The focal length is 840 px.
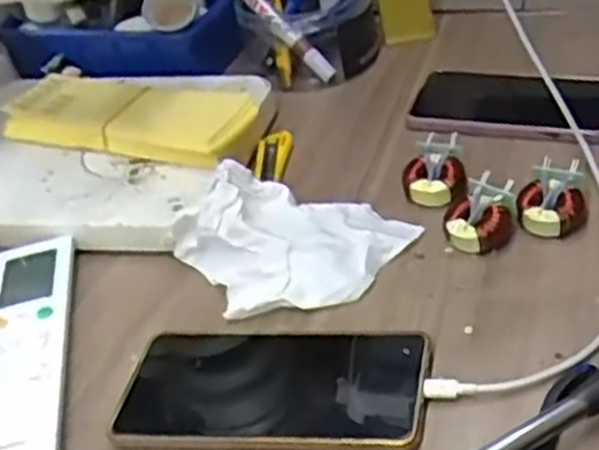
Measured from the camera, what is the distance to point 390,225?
0.554m

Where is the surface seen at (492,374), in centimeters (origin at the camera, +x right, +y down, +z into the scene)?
(10.5, 8.1, 44.4)

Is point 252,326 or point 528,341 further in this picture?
point 252,326

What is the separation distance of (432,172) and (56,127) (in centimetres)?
28.5

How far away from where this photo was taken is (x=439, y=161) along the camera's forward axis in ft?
1.869

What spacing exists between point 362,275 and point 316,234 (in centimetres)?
4.8

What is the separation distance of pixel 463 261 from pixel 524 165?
5.41 inches

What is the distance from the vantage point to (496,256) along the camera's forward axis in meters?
0.513

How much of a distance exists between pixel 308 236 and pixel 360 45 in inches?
9.38

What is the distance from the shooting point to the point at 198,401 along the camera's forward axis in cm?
76.7

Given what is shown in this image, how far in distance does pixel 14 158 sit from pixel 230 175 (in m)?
0.195

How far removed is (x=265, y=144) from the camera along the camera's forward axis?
2.137 ft

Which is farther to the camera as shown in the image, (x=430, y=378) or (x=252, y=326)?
(x=252, y=326)

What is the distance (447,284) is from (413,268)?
28mm

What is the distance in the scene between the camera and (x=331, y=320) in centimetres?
49.1

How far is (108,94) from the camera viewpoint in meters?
0.657

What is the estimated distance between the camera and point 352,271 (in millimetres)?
513

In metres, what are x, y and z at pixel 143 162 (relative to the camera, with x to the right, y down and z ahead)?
(-0.107, -0.043, 0.625)

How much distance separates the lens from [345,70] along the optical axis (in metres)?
0.717

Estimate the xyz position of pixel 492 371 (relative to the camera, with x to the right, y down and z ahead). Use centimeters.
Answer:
(10.6, 8.0, 44.6)
